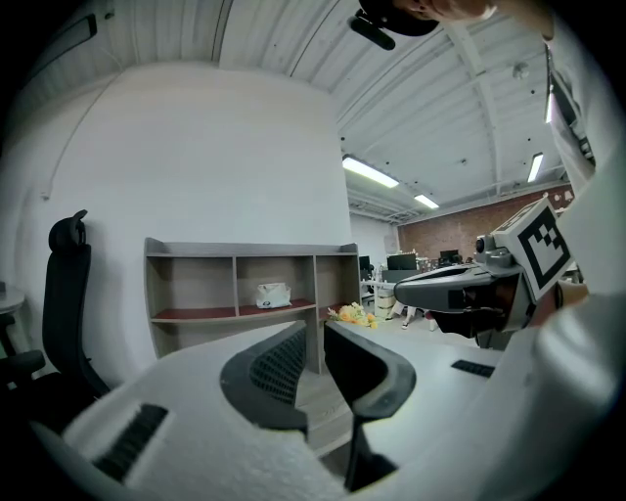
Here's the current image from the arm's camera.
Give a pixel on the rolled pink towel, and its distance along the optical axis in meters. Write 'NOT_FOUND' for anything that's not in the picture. NOT_FOUND
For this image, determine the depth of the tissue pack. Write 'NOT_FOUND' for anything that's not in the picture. approx. 0.55 metres
